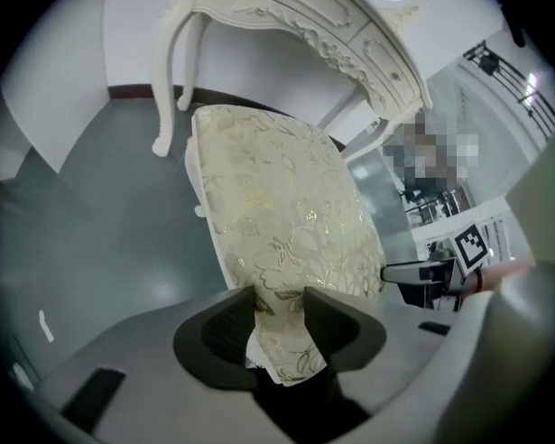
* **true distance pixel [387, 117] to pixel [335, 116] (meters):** 0.45
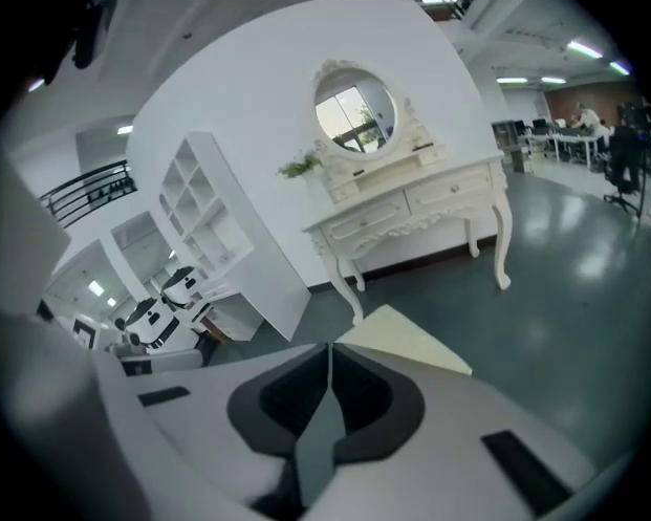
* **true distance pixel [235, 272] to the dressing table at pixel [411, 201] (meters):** 1.20
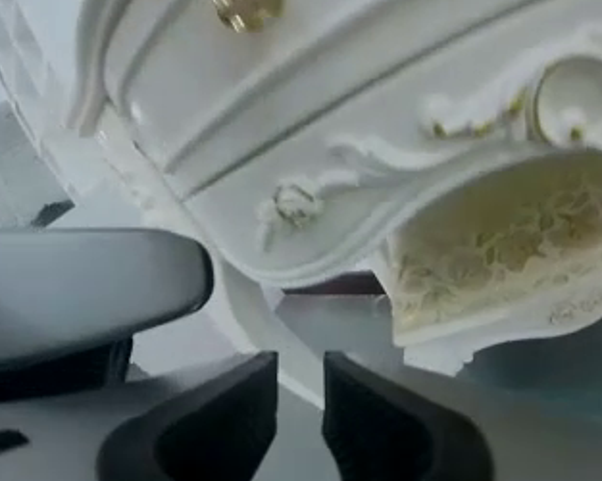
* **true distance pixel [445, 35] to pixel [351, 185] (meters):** 0.08
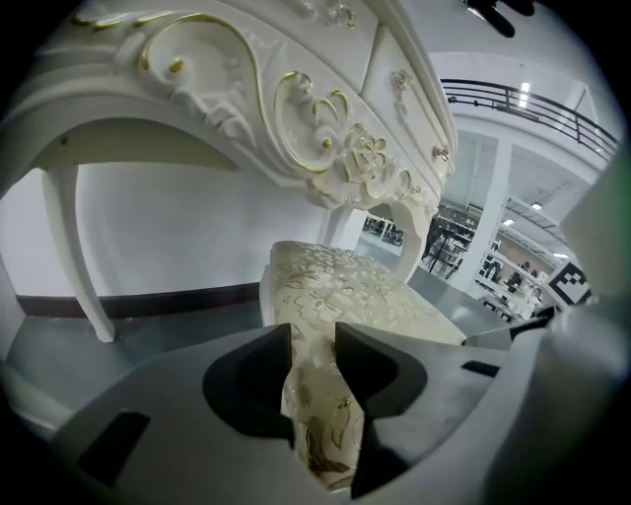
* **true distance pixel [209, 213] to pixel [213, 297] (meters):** 0.38
